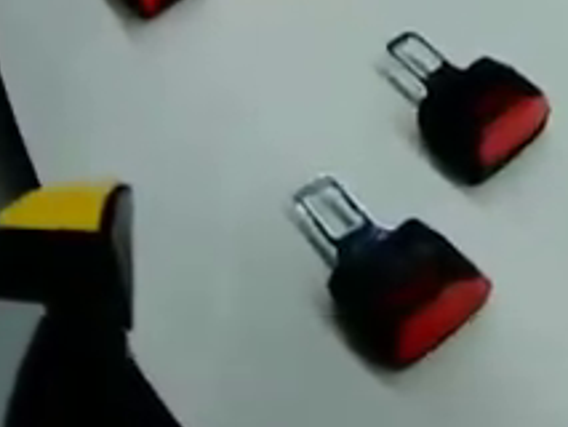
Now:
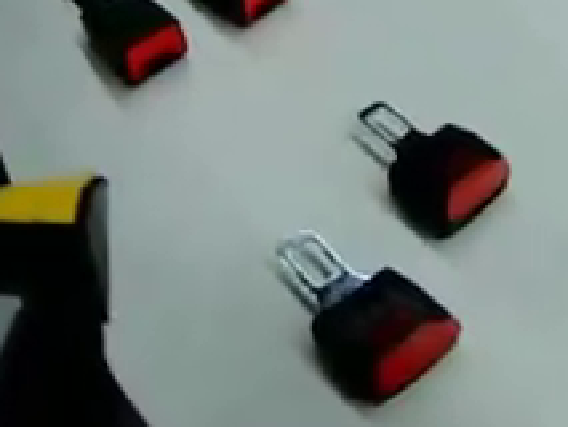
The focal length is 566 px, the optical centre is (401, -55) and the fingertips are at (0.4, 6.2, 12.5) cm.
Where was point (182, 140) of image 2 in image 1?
[200, 75]
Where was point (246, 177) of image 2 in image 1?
[265, 114]
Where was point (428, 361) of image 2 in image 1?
[455, 323]
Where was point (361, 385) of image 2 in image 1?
[382, 349]
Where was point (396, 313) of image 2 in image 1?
[422, 270]
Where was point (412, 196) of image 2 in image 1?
[442, 137]
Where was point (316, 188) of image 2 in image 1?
[339, 124]
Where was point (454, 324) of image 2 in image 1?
[484, 282]
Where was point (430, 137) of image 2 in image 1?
[464, 71]
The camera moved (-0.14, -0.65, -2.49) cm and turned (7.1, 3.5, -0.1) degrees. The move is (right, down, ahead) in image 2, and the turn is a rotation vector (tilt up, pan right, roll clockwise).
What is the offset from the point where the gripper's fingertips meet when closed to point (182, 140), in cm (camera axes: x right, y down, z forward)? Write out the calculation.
Same point in image 1: (200, 75)
Lens distortion: too large to triangulate
Depth ≈ 29.0 cm
Right of the camera ≈ -12.4 cm
Down from the camera ≈ 11.1 cm
Offset = (right, down, depth) - fingertips = (-12.4, 11.1, 29.0) - (0.4, 6.2, 12.5) = (-12.8, 4.9, 16.5) cm
Between the fingers? no
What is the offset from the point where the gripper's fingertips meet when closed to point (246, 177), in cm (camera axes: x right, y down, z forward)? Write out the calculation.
Same point in image 1: (265, 114)
Lens distortion: too large to triangulate
Depth ≈ 27.4 cm
Right of the camera ≈ -8.2 cm
Down from the camera ≈ 12.3 cm
Offset = (right, down, depth) - fingertips = (-8.2, 12.3, 27.4) - (0.4, 6.2, 12.5) = (-8.6, 6.1, 14.9) cm
Between the fingers? no
